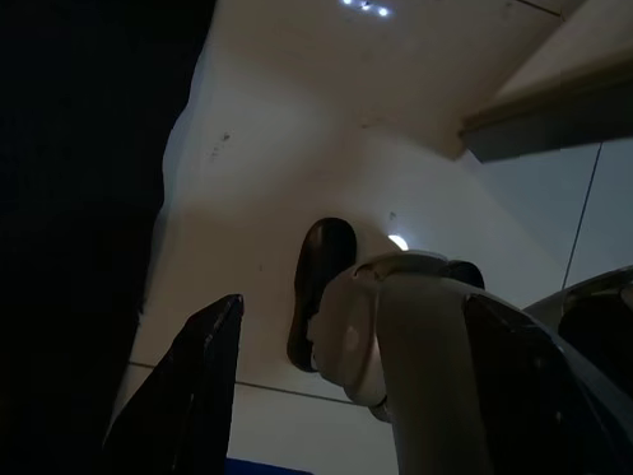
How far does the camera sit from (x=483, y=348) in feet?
0.331

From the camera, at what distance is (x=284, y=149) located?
1.984ft

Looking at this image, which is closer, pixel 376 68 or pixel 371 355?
pixel 371 355

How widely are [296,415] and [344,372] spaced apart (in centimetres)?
36.3

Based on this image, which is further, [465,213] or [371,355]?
[465,213]

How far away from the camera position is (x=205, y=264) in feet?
1.946

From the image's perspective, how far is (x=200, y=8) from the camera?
558mm

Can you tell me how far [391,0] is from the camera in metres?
0.615

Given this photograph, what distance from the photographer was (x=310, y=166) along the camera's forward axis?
2.005 feet

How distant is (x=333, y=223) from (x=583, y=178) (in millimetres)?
354

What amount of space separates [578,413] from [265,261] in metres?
0.542

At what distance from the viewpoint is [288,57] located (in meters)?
0.596

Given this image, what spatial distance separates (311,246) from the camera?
1.969 ft

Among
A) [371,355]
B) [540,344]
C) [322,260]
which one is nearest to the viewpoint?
[540,344]

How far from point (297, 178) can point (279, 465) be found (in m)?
0.352

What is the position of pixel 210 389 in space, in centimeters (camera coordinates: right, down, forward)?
(-1.8, 2.5, 8.4)

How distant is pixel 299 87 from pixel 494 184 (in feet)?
0.915

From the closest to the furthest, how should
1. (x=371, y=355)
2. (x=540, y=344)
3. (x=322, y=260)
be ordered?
1. (x=540, y=344)
2. (x=371, y=355)
3. (x=322, y=260)

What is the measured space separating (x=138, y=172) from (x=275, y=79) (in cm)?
18.9

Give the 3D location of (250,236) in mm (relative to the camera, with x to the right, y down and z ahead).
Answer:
(-79, -1, 602)

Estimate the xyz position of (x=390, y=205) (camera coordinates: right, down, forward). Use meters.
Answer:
(0.091, -0.039, 0.638)

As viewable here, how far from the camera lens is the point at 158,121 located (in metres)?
0.557
